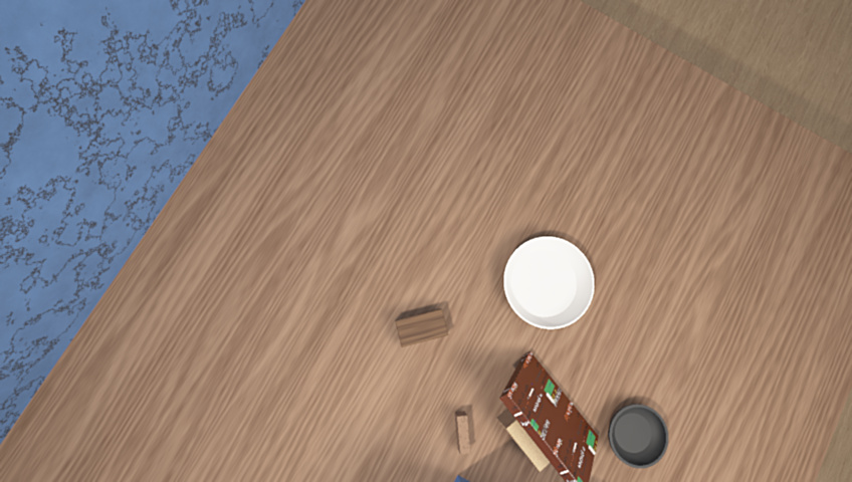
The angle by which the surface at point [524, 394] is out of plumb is 41 degrees.
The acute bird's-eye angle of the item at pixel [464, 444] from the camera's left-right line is 85 degrees.
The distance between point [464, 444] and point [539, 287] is 10.9 inches.
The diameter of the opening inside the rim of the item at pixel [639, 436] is 3.5 inches.
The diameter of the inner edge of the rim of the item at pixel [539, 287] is 5.7 inches.
